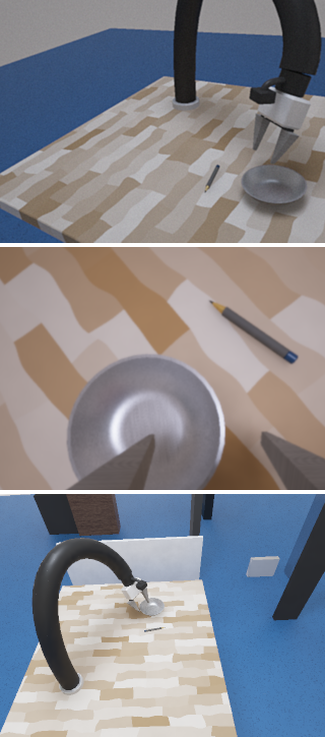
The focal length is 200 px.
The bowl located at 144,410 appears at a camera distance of 18.6 cm.
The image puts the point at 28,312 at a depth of 25.3 cm.
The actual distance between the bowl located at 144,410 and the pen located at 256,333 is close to 12.7 cm.
